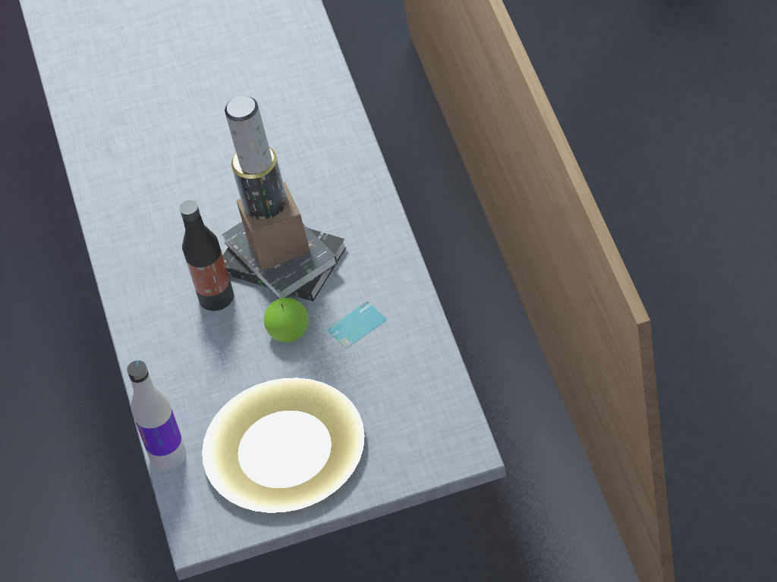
is the camera less than 20 ft away from the can at column 248, row 134
a: No b: Yes
Answer:
b: Yes
the depth at the card at column 357, row 324?
a: 27 ft b: 56 ft c: 13 ft
Answer:
c: 13 ft
Next: depth of the spot at column 596, row 520 minus depth of the plate at column 283, row 445.
a: 3 ft b: 9 ft c: 2 ft d: 6 ft
Answer:
c: 2 ft
Quick one: depth of the box at column 276, row 235?
a: 100 ft b: 13 ft c: 26 ft d: 51 ft
Answer:
b: 13 ft
how far away is the spot at column 152, row 437 from the camera in this shot
a: 19 ft b: 13 ft
Answer:
b: 13 ft
Estimate the camera's range to the spot at column 287, row 189.
a: 13 ft b: 8 ft c: 24 ft d: 43 ft
Answer:
a: 13 ft
